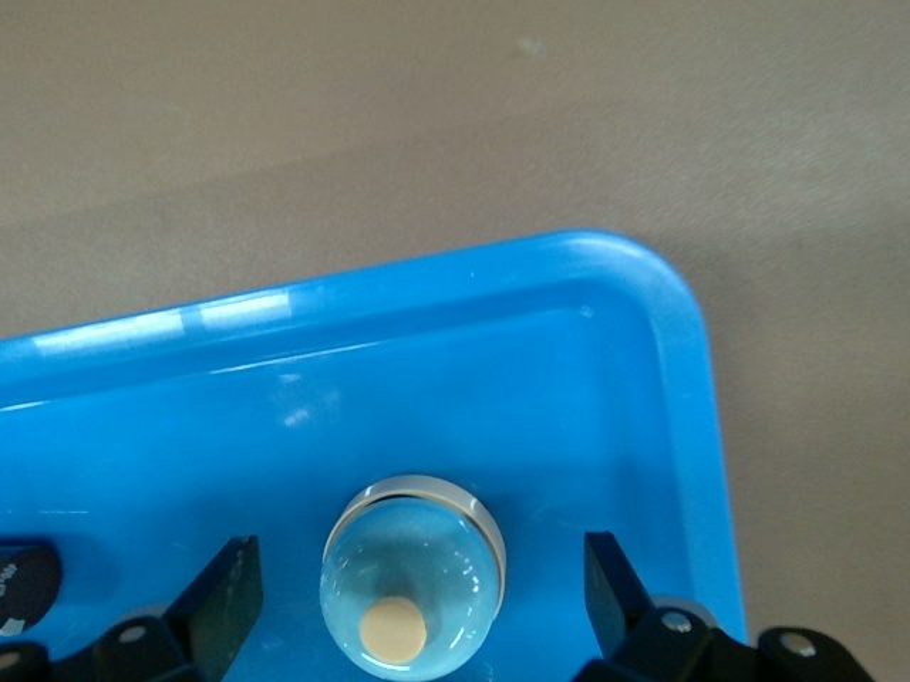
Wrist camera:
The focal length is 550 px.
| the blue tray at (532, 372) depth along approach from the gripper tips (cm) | 3.1 |
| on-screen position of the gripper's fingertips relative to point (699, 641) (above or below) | above |
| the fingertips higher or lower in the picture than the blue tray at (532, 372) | lower |
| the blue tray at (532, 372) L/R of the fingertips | right |
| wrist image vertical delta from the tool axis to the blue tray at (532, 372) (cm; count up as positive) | 4.6 |
